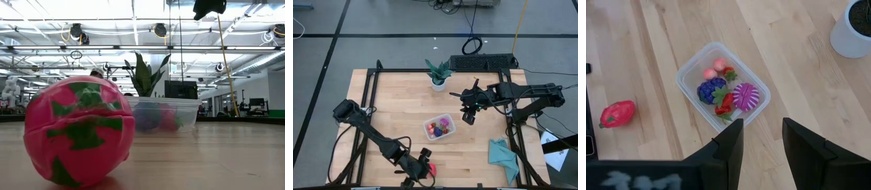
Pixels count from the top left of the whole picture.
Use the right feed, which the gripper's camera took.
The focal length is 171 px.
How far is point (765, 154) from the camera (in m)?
0.339
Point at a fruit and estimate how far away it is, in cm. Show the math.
Pixel: (618, 113)
Edges: (615, 103), (619, 126)
Size in the image = sqrt((619 - 615)**2 + (126 - 103)**2) = 23 px
Real size ~ 4.9 cm
Depth = focal length * real size / size in the image = 171 * 4.9 / 23 = 36.4 cm
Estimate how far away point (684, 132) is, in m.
0.364
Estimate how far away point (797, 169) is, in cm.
8.1
